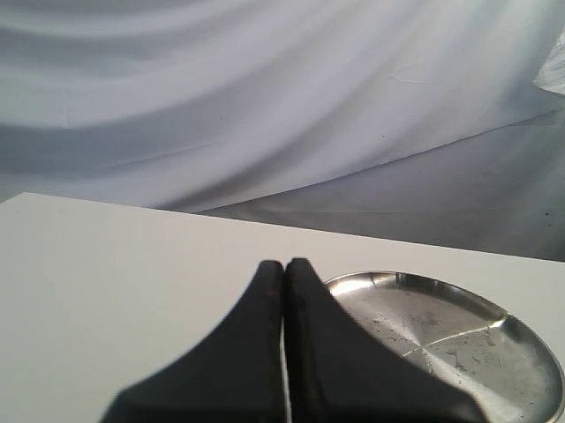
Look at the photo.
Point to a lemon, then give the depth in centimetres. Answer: not found
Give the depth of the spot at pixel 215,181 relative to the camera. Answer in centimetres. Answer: ~123.7 cm
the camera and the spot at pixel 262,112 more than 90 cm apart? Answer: yes
